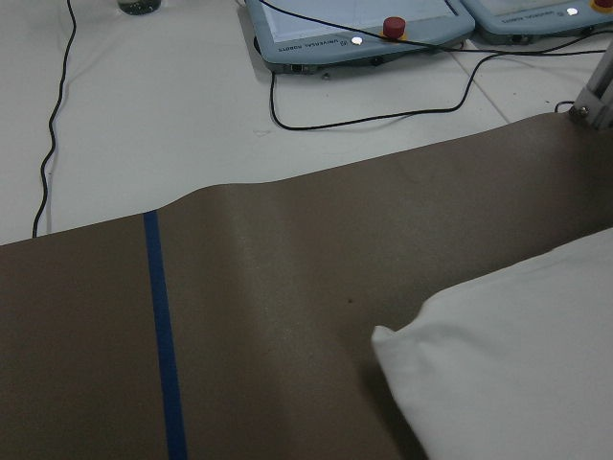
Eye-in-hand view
Q: closest to cam between the spot at [73, 57] and the spot at [75, 390]? Reply in plain English.
A: The spot at [75, 390].
Q: Distance between the spot at [449, 342] and the spot at [124, 159] please
Roughly is fine. Reply in plain English.
A: Looks like 0.42 m.
Q: how far is it the spot at [75, 390] to the spot at [315, 218]
Roughly is fine. Reply in plain English.
A: My estimate is 0.19 m.
Q: How far is the spot at [273, 88] from the spot at [152, 145]? Roughly is fine. Reply in plain English.
A: Roughly 0.17 m.
Q: which is nearer, the spot at [124, 159] or the spot at [449, 342]
Reply in plain English.
A: Pretty sure it's the spot at [449, 342].
